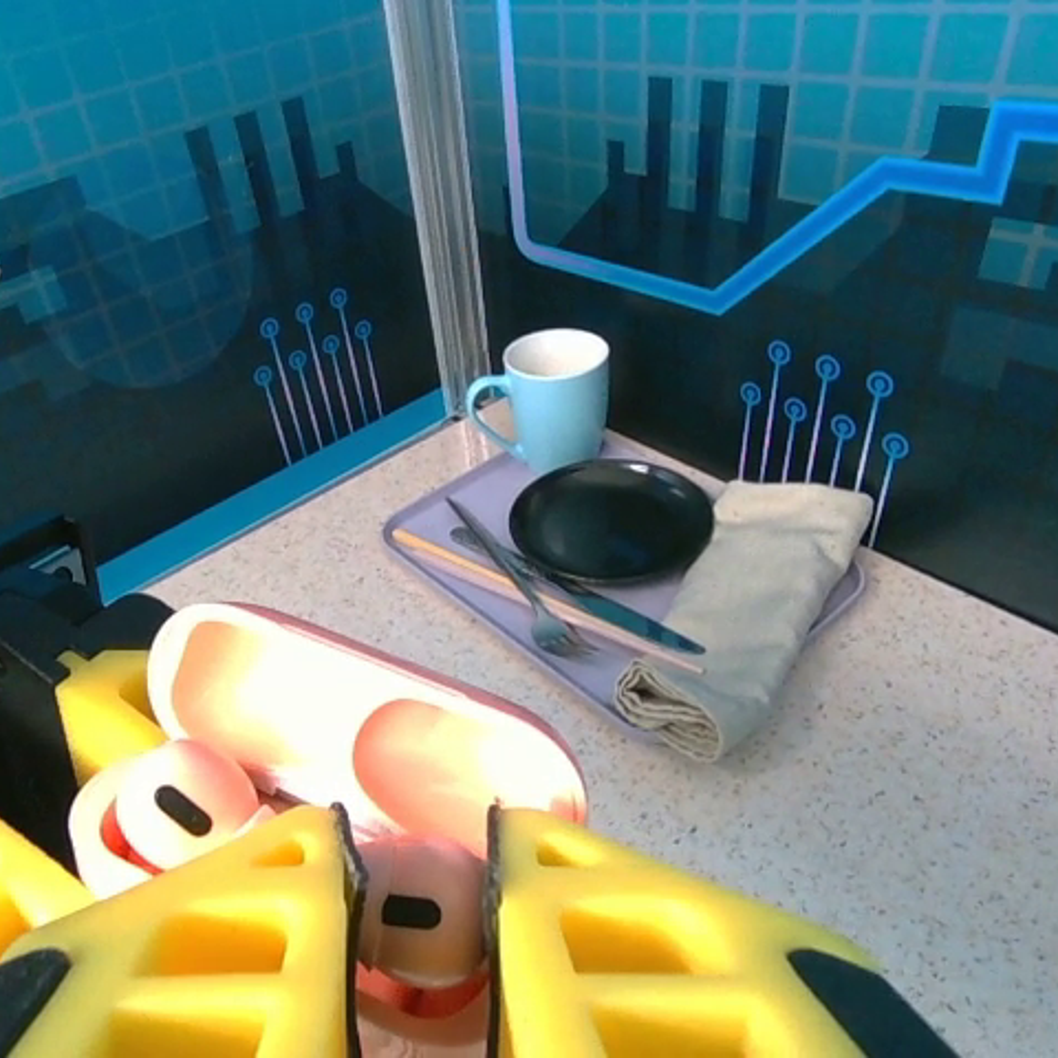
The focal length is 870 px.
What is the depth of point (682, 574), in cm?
61.1
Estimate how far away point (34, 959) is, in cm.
6.1
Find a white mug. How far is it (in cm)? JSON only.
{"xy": [552, 397], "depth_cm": 67.2}
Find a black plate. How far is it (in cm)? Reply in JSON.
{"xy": [611, 519], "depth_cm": 65.7}
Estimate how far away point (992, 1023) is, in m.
0.37
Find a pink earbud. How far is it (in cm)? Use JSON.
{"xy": [413, 913], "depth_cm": 8.6}
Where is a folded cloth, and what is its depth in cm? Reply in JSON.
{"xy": [750, 607], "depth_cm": 55.2}
